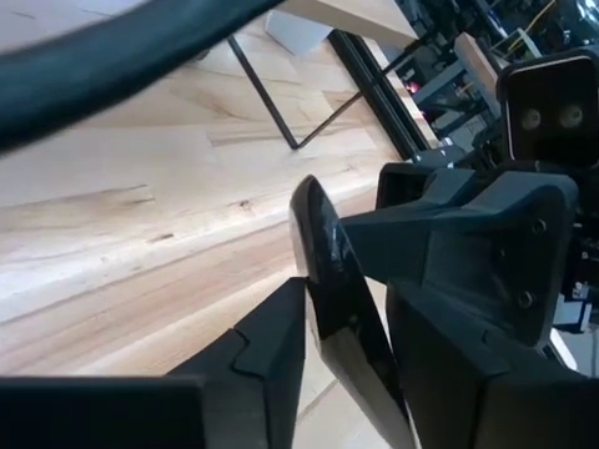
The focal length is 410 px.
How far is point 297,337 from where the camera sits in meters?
0.084

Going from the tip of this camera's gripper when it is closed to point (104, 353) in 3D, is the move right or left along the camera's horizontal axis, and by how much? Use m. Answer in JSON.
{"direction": "left", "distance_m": 0.110}

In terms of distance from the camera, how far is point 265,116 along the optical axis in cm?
39.5

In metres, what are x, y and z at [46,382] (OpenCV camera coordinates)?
(-0.022, 0.014, 0.036)

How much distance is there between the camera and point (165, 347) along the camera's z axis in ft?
0.728

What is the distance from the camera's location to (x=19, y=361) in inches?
6.94

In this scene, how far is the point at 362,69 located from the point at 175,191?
426 millimetres

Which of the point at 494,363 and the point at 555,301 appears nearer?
the point at 494,363

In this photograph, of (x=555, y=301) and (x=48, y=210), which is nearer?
(x=555, y=301)

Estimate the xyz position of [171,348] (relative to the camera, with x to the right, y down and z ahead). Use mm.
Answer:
(-70, 69, 224)

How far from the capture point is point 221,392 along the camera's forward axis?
0.040 metres

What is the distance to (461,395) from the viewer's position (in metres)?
0.065

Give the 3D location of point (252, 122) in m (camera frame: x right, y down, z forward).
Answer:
(-0.043, -0.094, 0.375)

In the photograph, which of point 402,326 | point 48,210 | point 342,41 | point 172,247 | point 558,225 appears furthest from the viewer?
point 342,41

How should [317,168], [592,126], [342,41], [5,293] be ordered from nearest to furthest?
1. [592,126]
2. [5,293]
3. [317,168]
4. [342,41]

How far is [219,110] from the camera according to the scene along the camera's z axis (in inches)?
13.83

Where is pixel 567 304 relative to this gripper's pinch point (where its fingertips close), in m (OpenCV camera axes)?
(0.084, 0.009, 0.034)

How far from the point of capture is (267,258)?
12.07 inches

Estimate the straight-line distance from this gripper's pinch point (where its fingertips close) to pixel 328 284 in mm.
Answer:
17

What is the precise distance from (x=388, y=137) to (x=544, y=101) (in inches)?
16.61

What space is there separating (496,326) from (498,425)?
0.312 ft

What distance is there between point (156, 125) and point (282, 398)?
266mm

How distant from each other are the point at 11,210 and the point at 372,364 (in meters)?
0.197

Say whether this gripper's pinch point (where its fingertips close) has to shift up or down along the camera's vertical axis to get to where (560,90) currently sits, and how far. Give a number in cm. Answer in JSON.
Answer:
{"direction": "up", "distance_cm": 7.4}

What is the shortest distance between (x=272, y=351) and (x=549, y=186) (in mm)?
113

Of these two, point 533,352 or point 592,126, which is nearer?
point 533,352

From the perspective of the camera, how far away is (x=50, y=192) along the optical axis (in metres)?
0.220
